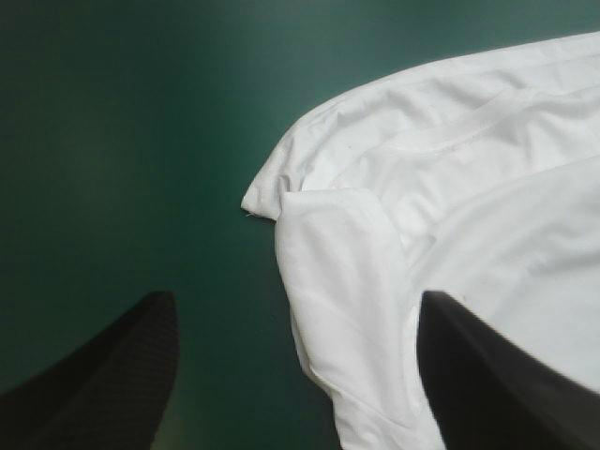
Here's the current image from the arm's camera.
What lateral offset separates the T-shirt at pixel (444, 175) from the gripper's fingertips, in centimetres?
Right by 13.5 centimetres
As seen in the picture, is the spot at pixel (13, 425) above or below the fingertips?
Below
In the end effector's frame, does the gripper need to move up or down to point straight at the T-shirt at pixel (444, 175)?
Down
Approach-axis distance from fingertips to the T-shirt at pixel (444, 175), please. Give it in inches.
Approx. 11.7 inches
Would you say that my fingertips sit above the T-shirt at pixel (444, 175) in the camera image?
No
